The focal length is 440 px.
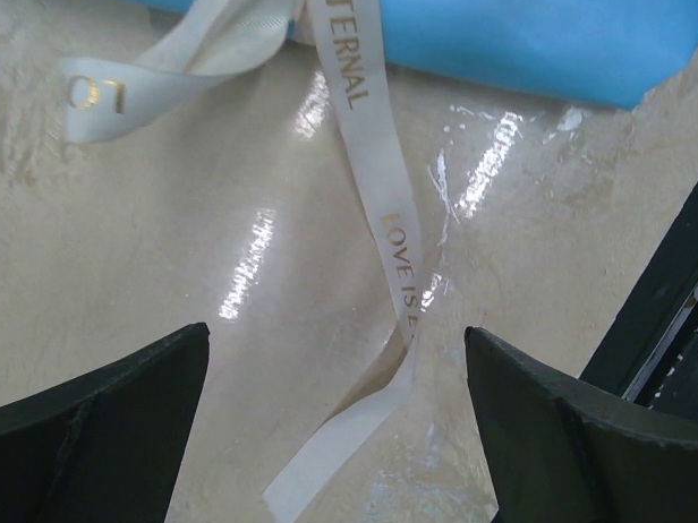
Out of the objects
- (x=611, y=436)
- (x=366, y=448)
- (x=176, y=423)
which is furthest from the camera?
(x=366, y=448)

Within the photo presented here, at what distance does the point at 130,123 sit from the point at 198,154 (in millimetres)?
81

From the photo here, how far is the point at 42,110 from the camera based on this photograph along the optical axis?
0.708 ft

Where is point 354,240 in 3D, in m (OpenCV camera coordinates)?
(0.003, -0.011, 0.222)

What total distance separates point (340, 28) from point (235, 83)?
0.227ft

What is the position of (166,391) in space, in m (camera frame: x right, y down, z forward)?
(-0.047, 0.033, 0.115)

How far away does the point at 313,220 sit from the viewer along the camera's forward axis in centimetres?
22.1

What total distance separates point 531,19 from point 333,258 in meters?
0.132

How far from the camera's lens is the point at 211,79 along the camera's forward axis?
0.144 metres

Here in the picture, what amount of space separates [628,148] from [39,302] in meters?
0.315

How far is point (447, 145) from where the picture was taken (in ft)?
0.702

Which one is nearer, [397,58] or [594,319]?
[397,58]

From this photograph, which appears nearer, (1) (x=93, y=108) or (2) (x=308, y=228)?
(1) (x=93, y=108)

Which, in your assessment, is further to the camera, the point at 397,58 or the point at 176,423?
the point at 397,58

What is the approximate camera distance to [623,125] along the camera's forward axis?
0.209 metres

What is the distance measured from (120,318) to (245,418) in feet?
0.285

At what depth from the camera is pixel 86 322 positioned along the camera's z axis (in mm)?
240

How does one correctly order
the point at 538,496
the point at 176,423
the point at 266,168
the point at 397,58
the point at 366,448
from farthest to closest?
1. the point at 366,448
2. the point at 266,168
3. the point at 397,58
4. the point at 176,423
5. the point at 538,496

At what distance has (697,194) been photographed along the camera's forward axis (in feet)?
0.703

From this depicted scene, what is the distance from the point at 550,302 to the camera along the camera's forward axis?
227 millimetres

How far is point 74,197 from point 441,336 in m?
0.202

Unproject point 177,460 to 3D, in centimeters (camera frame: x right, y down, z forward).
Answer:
(-4.8, 5.6, 12.3)

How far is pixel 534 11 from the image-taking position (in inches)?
5.95
